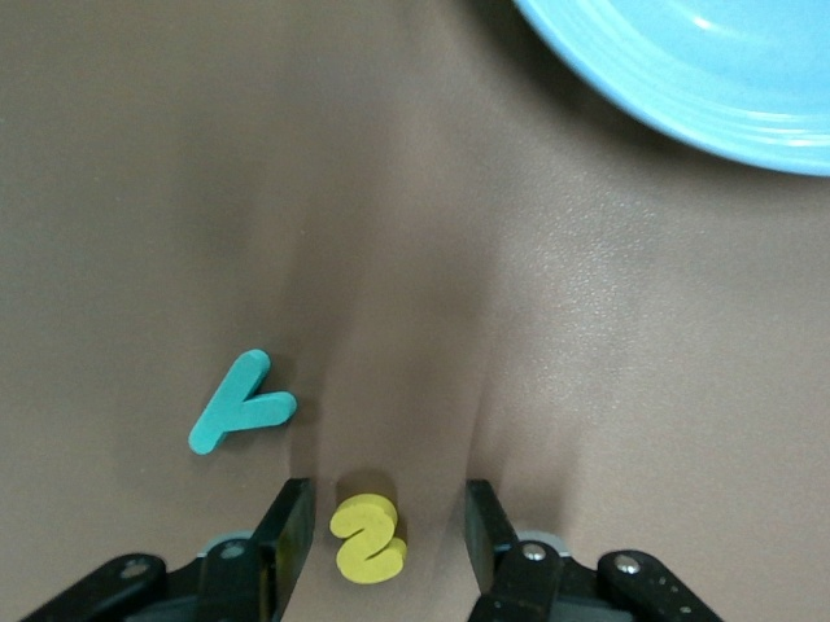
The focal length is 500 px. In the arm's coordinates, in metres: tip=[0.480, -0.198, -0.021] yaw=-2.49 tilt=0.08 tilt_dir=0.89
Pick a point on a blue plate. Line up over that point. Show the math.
Blue plate: at (728, 77)
Spot straight below the gripper: (387, 506)
Gap right in the image ~ 0.097 m
Gap up in the image ~ 0.127 m
Image right, in the arm's axes = (cos(yaw), sin(yaw)) = (cos(-2.49), sin(-2.49)) = (-0.795, -0.606)
Image up, in the arm's axes = (-sin(yaw), cos(yaw)) = (0.606, -0.795)
Move = gap right * image right + gap up * image up = 0.097 * (-0.795, -0.606) + 0.127 * (0.606, -0.795) = (0.000, -0.160) m
Target = tip + move = (0.480, -0.198) + (0.000, -0.160) = (0.480, -0.358) m
Distance to move = sqrt(0.000**2 + (-0.160)**2) = 0.160 m
Lined up before moving (within 0.02 m)? 0.160 >= 0.02, so no
